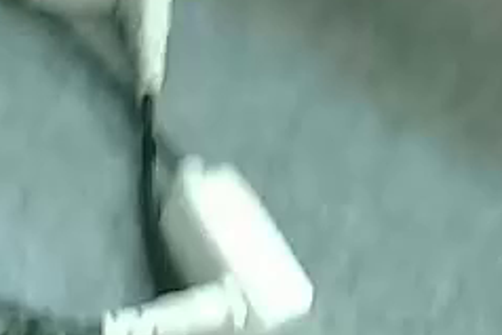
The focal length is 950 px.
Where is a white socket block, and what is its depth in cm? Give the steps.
Pixel: (218, 228)
Endpoints: (179, 169), (278, 328)
Size in the image = √((278 - 179)² + (328 - 169)²) = 187 px
Physical size ≈ 5.8 cm
Depth = focal length × physical size / size in the image = 950 × 5.8 / 187 = 29.5 cm
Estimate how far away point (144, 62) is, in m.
0.321
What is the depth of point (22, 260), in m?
0.282
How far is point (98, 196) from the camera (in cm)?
30.2
